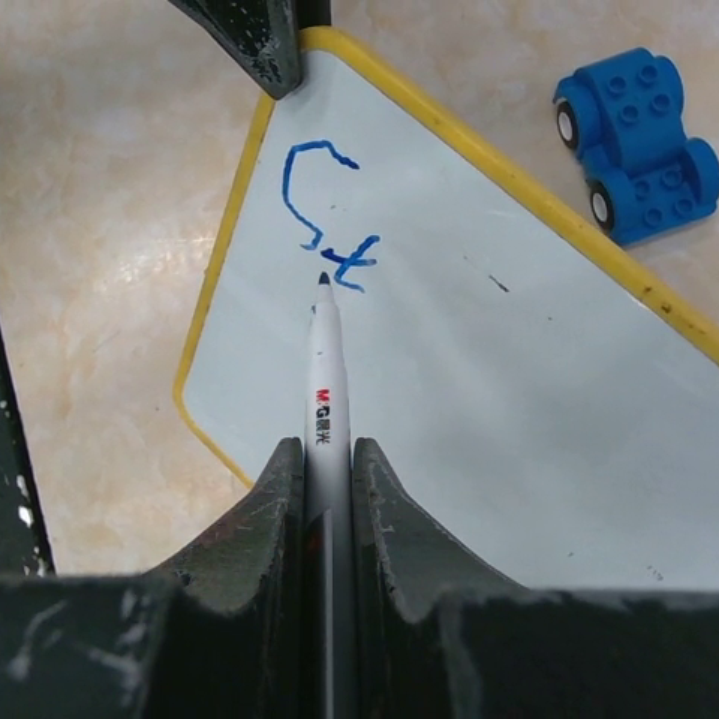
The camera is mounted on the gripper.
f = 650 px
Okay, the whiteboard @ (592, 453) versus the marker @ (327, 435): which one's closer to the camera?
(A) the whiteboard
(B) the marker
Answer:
B
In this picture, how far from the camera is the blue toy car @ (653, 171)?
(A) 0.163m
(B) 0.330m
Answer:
B
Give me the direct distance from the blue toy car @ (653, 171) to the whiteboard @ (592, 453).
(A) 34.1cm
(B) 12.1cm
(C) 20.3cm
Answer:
C
